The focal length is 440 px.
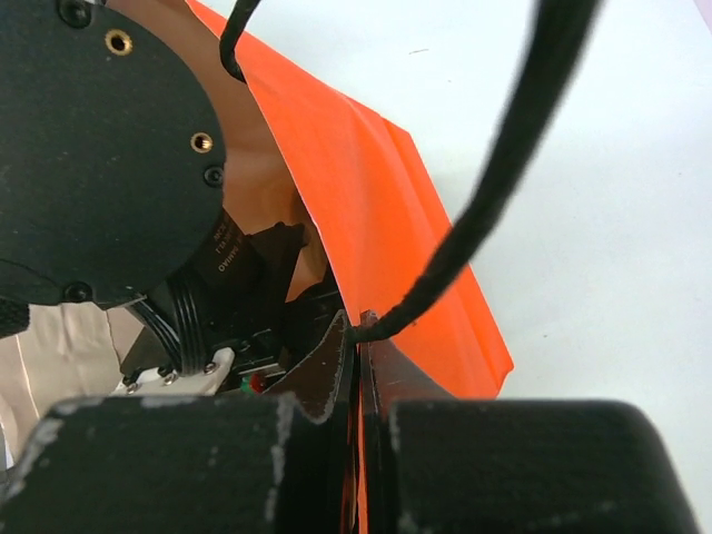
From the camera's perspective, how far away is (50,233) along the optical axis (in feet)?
0.266

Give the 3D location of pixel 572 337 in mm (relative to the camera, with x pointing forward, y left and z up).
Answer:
(439, -222, -74)

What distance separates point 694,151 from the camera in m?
0.511

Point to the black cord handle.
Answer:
[500,190]

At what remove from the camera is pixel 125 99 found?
83mm

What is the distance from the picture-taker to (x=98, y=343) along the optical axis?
0.411 metres

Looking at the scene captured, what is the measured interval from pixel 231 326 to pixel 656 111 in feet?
1.921

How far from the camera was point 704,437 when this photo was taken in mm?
418

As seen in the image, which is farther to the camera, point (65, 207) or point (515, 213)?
point (515, 213)

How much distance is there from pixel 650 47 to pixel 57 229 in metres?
0.698

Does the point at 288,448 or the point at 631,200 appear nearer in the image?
the point at 288,448

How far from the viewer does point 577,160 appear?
19.64 inches

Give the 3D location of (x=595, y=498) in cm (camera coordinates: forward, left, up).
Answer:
(2.8, -1.6, -1.5)

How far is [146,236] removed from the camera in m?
0.091

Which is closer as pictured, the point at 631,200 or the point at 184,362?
the point at 184,362

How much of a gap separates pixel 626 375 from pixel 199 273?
43.9 cm

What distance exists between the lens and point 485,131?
0.503 meters

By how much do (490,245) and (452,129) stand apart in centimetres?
14.5
